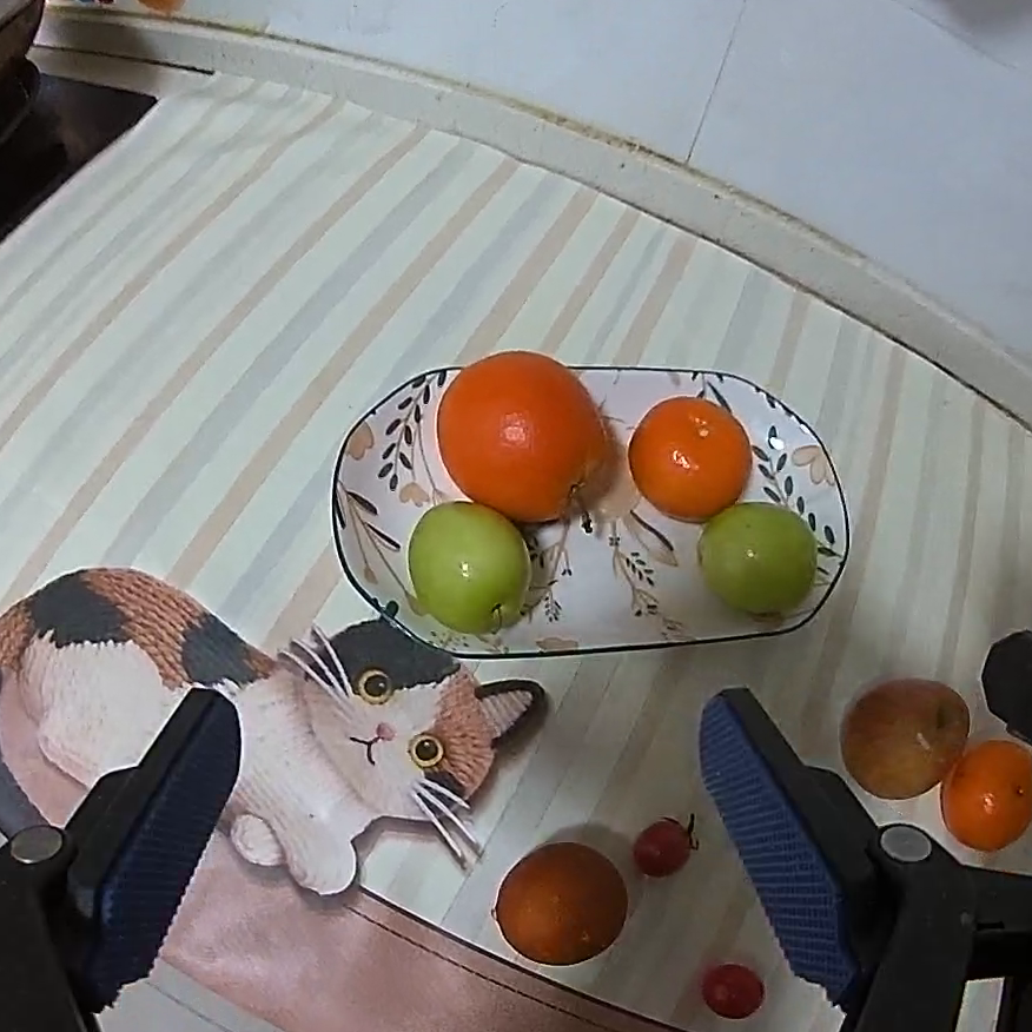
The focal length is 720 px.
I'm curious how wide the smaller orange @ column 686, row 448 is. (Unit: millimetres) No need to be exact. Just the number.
61
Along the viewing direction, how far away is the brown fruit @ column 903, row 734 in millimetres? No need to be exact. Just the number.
287
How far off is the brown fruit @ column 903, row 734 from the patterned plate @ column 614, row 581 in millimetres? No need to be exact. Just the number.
168
